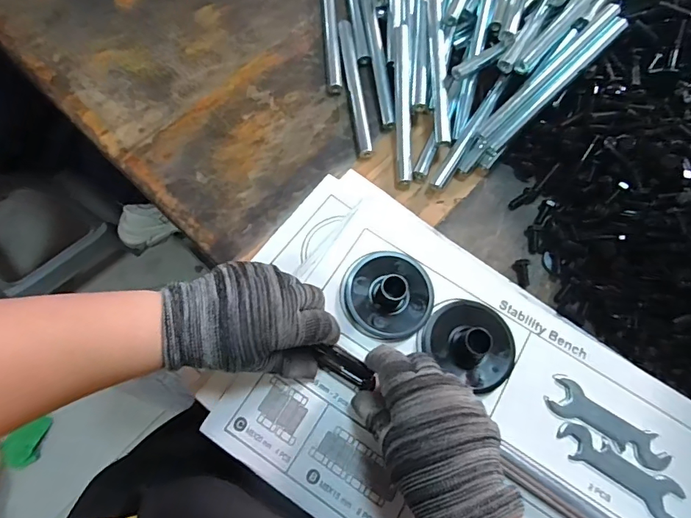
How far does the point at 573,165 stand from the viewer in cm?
43.6

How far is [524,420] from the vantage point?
1.151 feet

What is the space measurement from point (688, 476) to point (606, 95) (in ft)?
1.066

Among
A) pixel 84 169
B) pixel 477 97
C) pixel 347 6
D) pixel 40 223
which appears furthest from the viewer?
pixel 40 223

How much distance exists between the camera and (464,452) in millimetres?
267

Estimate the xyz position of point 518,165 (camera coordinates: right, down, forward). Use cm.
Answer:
(17.9, -9.7, 46.1)

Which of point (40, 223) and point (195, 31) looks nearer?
point (195, 31)

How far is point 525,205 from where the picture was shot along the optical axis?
45.0cm

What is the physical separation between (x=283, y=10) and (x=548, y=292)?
0.439m

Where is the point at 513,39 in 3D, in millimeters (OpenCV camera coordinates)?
(168, -219, 438)

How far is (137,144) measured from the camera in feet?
1.493

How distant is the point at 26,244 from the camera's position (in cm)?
117.3

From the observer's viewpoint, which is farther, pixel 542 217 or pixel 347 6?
pixel 347 6

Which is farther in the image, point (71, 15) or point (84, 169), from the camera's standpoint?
point (84, 169)

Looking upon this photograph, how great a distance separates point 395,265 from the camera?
38.1 centimetres

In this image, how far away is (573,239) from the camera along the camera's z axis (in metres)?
0.416

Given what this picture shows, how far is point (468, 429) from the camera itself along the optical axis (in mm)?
274

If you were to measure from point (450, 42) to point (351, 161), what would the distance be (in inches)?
6.92

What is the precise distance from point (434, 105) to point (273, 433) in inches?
13.59

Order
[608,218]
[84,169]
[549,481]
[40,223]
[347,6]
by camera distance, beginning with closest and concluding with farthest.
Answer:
[549,481] < [608,218] < [347,6] < [84,169] < [40,223]

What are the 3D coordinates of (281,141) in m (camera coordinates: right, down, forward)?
(-0.066, -0.123, 0.462)

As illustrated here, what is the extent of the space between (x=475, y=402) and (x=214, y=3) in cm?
52.6

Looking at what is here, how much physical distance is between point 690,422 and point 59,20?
0.746 meters
